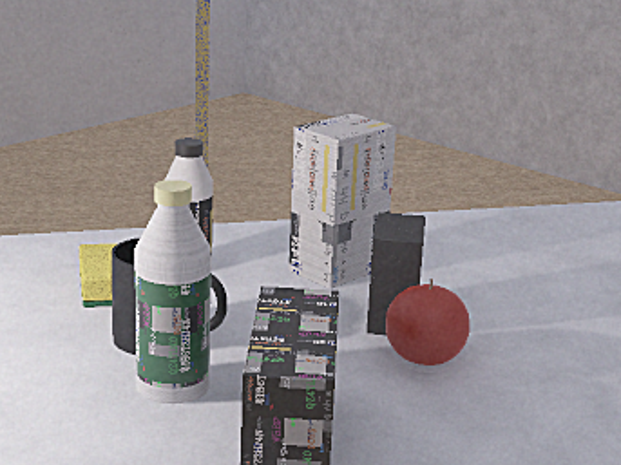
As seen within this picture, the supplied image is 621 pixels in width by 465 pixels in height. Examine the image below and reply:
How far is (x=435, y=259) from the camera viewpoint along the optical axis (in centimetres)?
130.6

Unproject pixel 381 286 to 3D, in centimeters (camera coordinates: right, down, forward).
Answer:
(6.8, 5.2, 109.8)

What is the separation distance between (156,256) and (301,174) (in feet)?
1.02

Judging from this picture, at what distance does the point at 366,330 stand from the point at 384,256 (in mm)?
80

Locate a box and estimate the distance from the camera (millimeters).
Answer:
[393, 263], 1088 millimeters

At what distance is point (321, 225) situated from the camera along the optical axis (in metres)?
1.20

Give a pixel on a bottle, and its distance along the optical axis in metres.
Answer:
(172, 301), 0.939 metres

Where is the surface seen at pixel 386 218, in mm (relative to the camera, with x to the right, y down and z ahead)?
(75, -14, 1136)

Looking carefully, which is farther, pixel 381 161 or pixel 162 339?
pixel 381 161

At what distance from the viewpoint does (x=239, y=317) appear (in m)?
1.14

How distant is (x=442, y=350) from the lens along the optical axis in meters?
1.03

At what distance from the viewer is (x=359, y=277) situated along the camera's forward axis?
4.082 feet

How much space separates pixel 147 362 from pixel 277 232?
1.393ft

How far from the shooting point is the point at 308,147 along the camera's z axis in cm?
118.9

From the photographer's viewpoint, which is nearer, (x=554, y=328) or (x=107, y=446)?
(x=107, y=446)

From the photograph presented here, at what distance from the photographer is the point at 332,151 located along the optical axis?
1.17m

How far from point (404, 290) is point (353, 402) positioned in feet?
0.41

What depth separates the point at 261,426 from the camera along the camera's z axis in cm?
83.3
